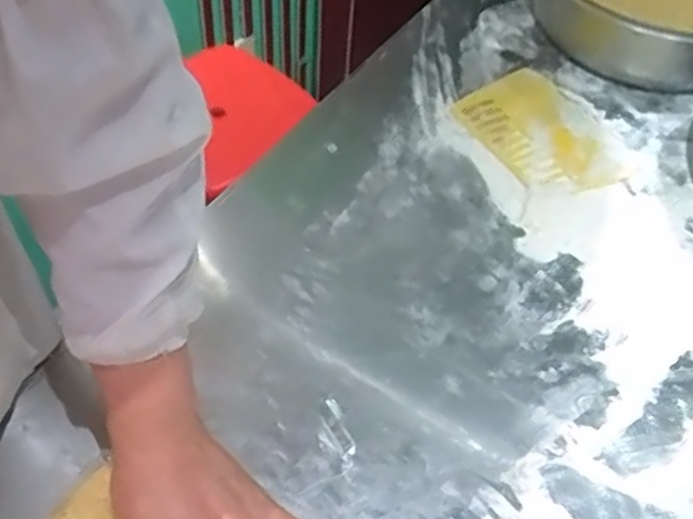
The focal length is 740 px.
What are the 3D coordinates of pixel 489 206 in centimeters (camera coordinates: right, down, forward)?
(12.6, -4.2, 66.9)

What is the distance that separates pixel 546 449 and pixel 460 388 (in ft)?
0.251

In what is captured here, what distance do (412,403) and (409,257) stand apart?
0.470 feet

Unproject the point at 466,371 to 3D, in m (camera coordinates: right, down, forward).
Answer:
(0.092, 0.090, 0.564)

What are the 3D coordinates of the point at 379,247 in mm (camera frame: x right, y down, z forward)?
(28, -6, 637)

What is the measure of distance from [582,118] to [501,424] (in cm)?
35.2

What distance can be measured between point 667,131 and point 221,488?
0.554 m

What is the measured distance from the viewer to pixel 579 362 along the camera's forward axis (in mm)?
571

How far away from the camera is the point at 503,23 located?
0.842 m

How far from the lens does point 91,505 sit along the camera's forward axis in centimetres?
46.8

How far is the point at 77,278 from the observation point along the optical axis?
39.8 centimetres

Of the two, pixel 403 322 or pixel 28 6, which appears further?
pixel 403 322

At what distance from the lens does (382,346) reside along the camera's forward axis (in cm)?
57.2

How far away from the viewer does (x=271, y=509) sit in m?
0.464

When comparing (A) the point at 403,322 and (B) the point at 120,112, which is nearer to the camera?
(B) the point at 120,112

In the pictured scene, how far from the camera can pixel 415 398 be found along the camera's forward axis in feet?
1.776

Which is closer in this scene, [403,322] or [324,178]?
[403,322]

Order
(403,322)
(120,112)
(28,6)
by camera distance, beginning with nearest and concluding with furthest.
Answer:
(28,6) → (120,112) → (403,322)

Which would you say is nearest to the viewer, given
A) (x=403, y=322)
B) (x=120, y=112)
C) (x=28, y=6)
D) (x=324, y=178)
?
(x=28, y=6)

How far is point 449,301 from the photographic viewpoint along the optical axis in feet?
1.982

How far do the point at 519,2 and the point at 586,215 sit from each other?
0.321 metres

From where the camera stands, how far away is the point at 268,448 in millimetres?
512

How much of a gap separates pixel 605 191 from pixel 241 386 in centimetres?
37.4
